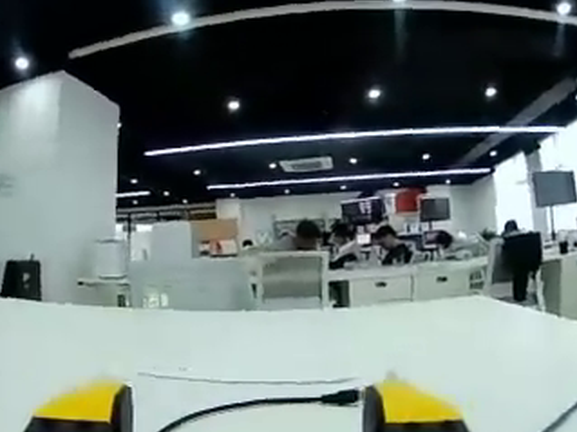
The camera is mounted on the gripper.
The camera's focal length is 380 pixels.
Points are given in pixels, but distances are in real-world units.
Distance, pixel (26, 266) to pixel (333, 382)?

2.67 m.

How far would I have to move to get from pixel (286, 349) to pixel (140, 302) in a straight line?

0.74 m.

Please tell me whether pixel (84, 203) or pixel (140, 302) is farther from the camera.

Pixel (84, 203).

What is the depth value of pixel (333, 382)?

0.46 m.

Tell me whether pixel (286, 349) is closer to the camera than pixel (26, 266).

Yes.

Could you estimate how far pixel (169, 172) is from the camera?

5.04 m.

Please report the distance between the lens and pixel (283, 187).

5.12 m.

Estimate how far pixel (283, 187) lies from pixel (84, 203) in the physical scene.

2.77 m.

